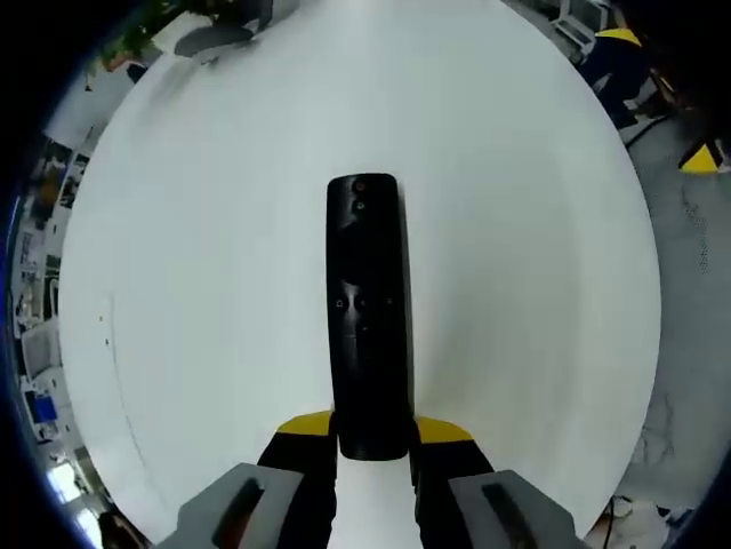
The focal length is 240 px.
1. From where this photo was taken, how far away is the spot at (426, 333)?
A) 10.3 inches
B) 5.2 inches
B
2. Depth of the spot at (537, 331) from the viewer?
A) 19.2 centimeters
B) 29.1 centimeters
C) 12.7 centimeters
C
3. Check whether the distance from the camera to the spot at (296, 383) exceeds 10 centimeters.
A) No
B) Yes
B
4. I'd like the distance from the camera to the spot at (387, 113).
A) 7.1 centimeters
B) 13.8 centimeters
B
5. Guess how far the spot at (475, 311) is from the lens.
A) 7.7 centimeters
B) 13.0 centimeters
B
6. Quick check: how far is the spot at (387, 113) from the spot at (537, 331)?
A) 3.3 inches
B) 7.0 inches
B
